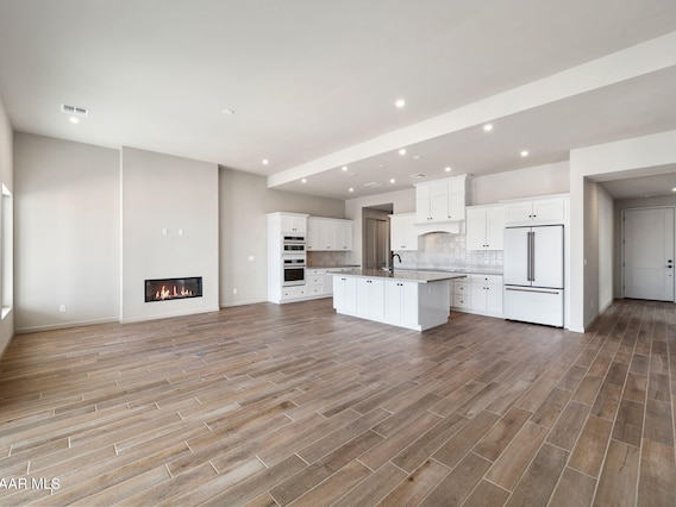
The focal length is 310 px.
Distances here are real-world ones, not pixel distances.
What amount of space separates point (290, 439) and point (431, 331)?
3.48 meters

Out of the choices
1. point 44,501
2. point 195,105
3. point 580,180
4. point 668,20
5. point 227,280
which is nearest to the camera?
point 44,501

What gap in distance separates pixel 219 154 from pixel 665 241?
1069 centimetres

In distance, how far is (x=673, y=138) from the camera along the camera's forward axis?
4.34 meters

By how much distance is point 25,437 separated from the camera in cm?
210

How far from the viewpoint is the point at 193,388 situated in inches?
116

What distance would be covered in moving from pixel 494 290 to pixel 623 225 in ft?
17.7

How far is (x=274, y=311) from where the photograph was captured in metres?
6.71

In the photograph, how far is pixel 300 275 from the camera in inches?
319

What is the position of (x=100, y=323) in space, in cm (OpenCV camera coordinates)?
(-430, 126, 538)

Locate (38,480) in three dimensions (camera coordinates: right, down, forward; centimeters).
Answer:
(-174, 131, 171)

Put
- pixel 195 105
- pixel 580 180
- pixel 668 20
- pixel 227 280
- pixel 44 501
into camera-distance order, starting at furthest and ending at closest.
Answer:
pixel 227 280 > pixel 580 180 > pixel 195 105 > pixel 668 20 > pixel 44 501

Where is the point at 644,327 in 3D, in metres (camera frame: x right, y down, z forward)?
(5.14, 1.25, 5.51)

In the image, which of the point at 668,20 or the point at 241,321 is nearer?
the point at 668,20

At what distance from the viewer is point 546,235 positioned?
5548 millimetres

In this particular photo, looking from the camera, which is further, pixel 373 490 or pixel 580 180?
pixel 580 180

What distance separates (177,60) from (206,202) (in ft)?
12.5

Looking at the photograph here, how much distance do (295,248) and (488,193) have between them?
4626 mm

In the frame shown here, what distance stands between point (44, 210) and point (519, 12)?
678 centimetres

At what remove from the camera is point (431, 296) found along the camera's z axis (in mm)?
5308

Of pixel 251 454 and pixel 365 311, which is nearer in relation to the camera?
pixel 251 454

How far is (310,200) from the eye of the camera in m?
9.09

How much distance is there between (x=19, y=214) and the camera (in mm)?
4662
